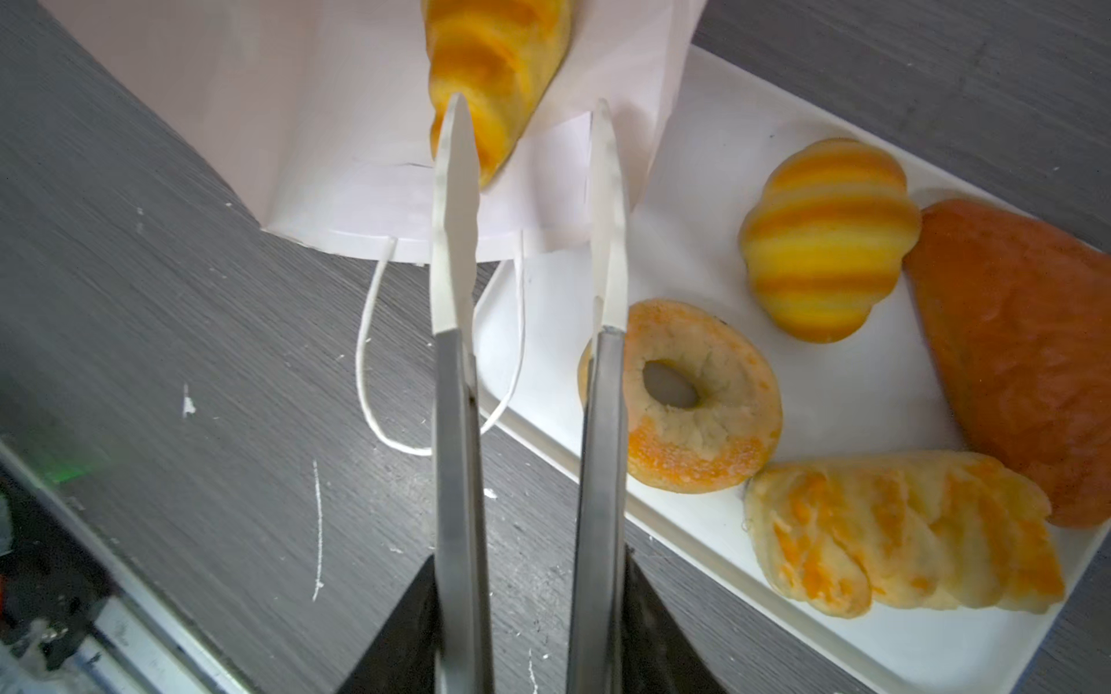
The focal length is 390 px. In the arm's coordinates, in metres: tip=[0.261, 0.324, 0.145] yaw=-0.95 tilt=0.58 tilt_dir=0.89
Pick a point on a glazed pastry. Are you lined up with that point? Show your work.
Glazed pastry: at (901, 535)
Going straight down, the gripper lands at: (564, 470)
Offset right in the picture ≈ 0.139 m
Offset up in the picture ≈ -0.014 m
Picture right, in the arm's axes = (cos(yaw), sin(yaw)) = (cos(-0.95), sin(-0.95)) = (0.582, -0.813)
Picture up, in the arm's axes = (-sin(yaw), cos(yaw)) = (0.813, 0.582)
Move = offset right * picture right + offset up * picture up = 0.139 * (0.582, -0.813) + (-0.014) * (0.813, 0.582) = (0.070, -0.121) m
Goal = tip + move = (0.261, 0.324) + (0.070, -0.121) = (0.331, 0.203) m
Distance to move = sqrt(0.070^2 + (-0.121)^2) = 0.140 m
Lined up (within 0.02 m)? 0.140 >= 0.02, so no
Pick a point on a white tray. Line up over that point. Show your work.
White tray: at (721, 137)
Going straight down, the gripper lands at: (564, 470)
Offset right in the picture ≈ 0.091 m
Offset up in the picture ≈ 0.171 m
Picture right, in the arm's axes = (cos(yaw), sin(yaw)) = (cos(-0.95), sin(-0.95)) = (0.582, -0.813)
Picture up, in the arm's axes = (-sin(yaw), cos(yaw)) = (0.813, 0.582)
Move = offset right * picture right + offset up * picture up = 0.091 * (0.582, -0.813) + 0.171 * (0.813, 0.582) = (0.192, 0.026) m
Goal = tip + move = (0.261, 0.324) + (0.192, 0.026) = (0.453, 0.350) m
Distance to move = sqrt(0.192^2 + 0.026^2) = 0.194 m
Lined up to begin with (within 0.02 m)? 0.194 >= 0.02, so no
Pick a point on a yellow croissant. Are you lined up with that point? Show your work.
Yellow croissant: at (492, 54)
Going straight down, the gripper lands at: (564, 470)
Offset right in the picture ≈ -0.021 m
Offset up in the picture ≈ 0.171 m
Picture right, in the arm's axes = (cos(yaw), sin(yaw)) = (cos(-0.95), sin(-0.95)) = (0.582, -0.813)
Picture up, in the arm's axes = (-sin(yaw), cos(yaw)) = (0.813, 0.582)
Move = offset right * picture right + offset up * picture up = -0.021 * (0.582, -0.813) + 0.171 * (0.813, 0.582) = (0.127, 0.117) m
Goal = tip + move = (0.261, 0.324) + (0.127, 0.117) = (0.388, 0.441) m
Distance to move = sqrt(0.127^2 + 0.117^2) = 0.173 m
Lined up (within 0.02 m)? 0.173 >= 0.02, so no
